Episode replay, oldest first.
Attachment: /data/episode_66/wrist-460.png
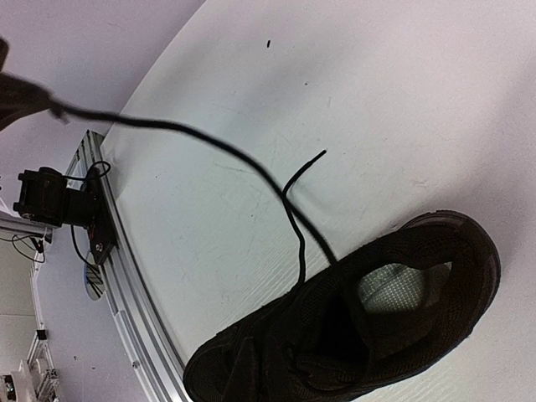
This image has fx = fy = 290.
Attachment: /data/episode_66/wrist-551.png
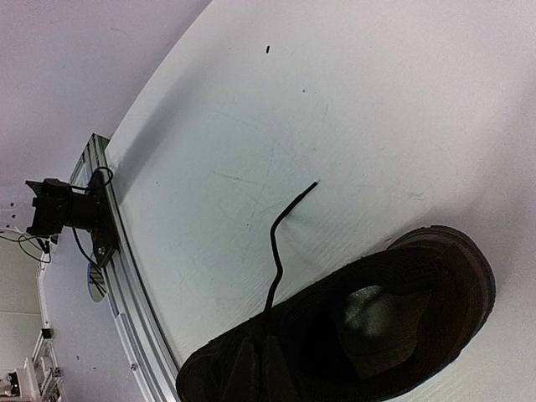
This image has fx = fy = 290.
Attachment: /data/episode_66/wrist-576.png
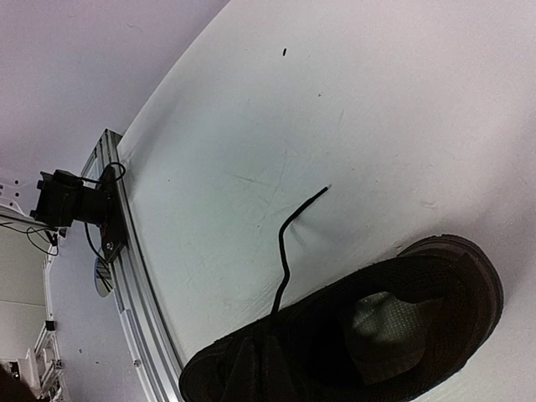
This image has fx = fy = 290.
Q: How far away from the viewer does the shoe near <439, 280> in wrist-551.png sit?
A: 9.2 centimeters
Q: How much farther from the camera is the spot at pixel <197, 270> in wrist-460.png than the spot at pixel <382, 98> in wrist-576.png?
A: 7.9 centimeters
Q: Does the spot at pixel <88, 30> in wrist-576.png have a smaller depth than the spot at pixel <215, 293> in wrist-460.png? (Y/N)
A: N
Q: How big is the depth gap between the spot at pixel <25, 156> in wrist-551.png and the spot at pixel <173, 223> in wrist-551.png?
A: 12.0 centimeters
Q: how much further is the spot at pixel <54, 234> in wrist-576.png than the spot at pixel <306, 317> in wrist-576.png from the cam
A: 52.9 centimeters
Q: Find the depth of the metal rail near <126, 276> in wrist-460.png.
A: 38.5 centimeters
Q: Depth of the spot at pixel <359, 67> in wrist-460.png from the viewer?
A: 25.9 centimeters
